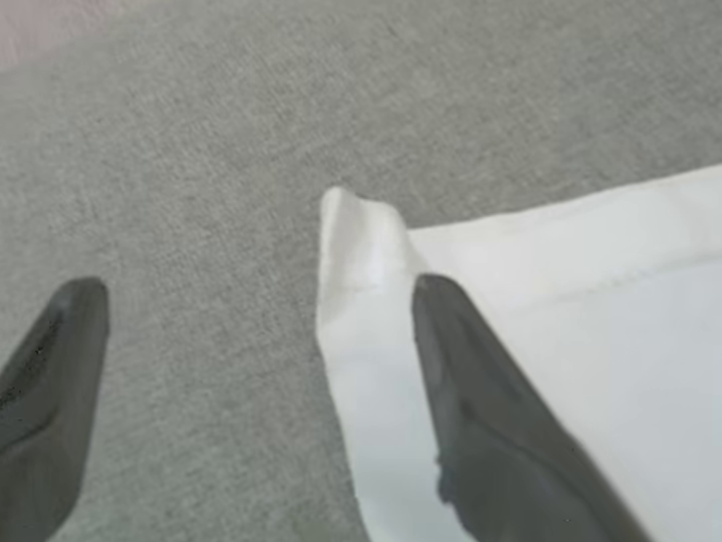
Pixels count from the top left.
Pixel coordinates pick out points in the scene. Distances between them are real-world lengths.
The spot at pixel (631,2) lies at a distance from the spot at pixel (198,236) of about 116 mm.
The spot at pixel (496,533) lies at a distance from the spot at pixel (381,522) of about 57 mm.
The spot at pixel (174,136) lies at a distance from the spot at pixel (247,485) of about 88 mm.
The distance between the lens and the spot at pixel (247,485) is 139 mm.
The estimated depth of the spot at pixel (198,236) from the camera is 167 mm.
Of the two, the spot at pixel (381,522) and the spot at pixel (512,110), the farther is the spot at pixel (512,110).
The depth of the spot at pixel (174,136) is 184 mm.
